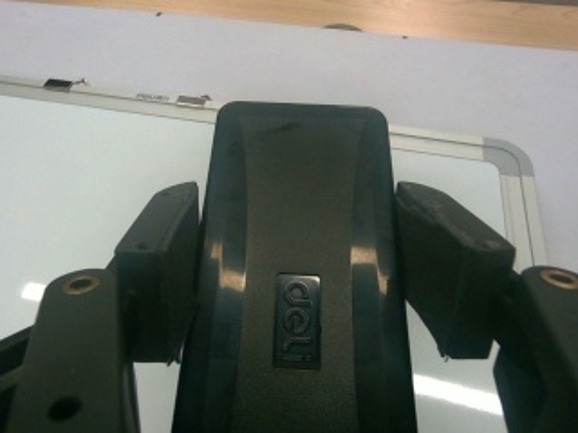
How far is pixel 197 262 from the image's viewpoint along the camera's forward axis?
0.09 meters

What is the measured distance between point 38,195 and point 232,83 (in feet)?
0.47

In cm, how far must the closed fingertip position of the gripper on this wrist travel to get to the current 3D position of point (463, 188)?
14.1

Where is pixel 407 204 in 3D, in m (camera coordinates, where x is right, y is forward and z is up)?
(0.027, 0.092, 0.003)

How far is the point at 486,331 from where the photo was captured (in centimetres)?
7.7

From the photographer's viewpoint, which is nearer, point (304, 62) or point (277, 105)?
point (277, 105)

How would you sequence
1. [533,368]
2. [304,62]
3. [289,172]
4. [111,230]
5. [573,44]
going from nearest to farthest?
1. [533,368]
2. [289,172]
3. [111,230]
4. [304,62]
5. [573,44]

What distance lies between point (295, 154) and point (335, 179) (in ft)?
0.04

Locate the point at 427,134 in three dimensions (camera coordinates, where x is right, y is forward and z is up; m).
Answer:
(0.082, 0.240, 0.049)

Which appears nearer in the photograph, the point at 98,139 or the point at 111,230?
the point at 111,230

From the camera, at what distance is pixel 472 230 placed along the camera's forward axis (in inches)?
3.02

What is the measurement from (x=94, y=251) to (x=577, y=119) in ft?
0.99

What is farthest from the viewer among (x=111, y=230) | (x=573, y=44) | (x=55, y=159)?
(x=573, y=44)

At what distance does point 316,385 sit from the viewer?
2.97 inches

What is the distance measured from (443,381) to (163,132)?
198 mm

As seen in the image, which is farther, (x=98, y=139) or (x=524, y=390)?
(x=98, y=139)

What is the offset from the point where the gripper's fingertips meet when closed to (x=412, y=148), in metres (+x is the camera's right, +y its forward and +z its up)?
(0.069, 0.121, 0.046)

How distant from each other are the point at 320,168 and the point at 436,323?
0.04 metres

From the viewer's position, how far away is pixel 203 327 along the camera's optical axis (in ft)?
0.26

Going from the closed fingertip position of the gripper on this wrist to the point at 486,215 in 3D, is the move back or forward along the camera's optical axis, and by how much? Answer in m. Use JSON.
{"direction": "forward", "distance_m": 0.094}

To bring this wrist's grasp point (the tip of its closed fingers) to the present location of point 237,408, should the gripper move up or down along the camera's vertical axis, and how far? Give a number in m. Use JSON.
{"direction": "down", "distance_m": 0.030}

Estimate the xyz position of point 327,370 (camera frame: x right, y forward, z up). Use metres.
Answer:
(0.007, 0.077, -0.030)

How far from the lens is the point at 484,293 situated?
0.241 feet

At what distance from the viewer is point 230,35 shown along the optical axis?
30.7cm

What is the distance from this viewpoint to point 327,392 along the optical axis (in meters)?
0.07

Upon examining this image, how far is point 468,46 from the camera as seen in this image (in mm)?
303
